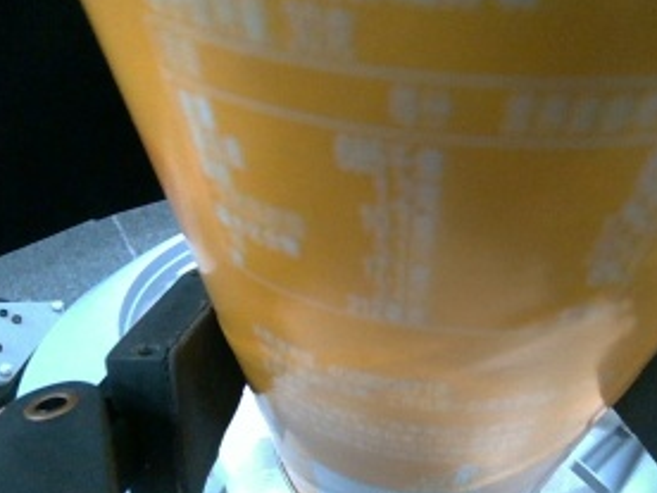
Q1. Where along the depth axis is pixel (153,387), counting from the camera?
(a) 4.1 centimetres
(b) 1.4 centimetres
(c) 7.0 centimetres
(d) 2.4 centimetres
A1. c

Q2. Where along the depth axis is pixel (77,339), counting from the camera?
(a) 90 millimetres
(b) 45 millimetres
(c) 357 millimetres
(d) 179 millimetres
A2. d

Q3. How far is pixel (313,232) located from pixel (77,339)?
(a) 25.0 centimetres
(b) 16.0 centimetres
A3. b

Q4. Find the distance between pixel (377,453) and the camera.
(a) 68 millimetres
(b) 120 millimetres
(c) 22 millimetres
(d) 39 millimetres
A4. a

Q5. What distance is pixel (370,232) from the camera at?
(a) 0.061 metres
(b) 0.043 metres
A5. b

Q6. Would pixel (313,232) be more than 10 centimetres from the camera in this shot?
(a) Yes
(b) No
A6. b

